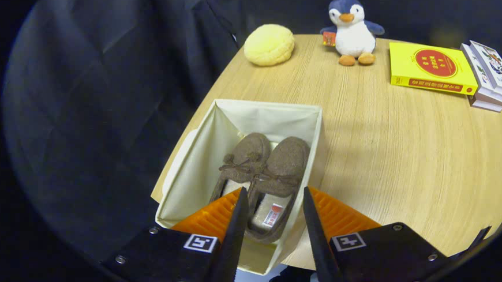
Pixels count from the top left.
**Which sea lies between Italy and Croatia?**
The Adriatic Sea lies between Italy and Croatia.

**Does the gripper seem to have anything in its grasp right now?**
No, it looks empty

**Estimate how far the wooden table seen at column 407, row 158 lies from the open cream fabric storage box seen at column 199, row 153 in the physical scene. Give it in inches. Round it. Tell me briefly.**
Somewhere around 16 inches.

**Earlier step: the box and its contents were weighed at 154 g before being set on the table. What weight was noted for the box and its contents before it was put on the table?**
The noted weight was 154 g.

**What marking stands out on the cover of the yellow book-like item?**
A large red circle

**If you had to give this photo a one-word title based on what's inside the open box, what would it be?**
Shoes

